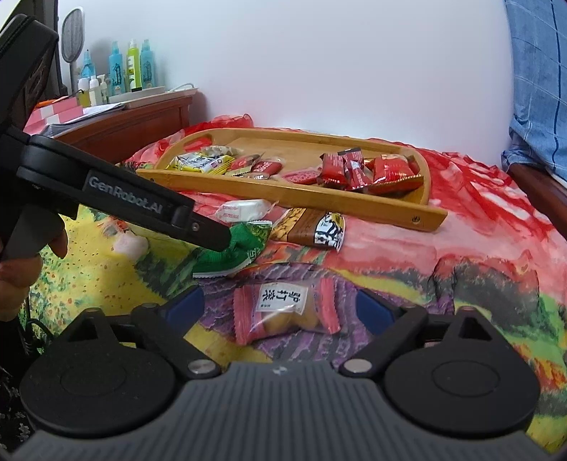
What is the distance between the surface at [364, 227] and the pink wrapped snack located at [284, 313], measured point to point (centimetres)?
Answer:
It comes to 13 centimeters.
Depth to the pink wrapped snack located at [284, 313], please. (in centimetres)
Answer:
It's 16 centimeters away.
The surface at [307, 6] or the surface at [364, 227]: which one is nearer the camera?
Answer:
The surface at [364, 227], by the look of it.
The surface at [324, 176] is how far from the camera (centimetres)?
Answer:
I'd estimate 29 centimeters.
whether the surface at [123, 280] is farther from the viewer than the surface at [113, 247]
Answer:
Nope.
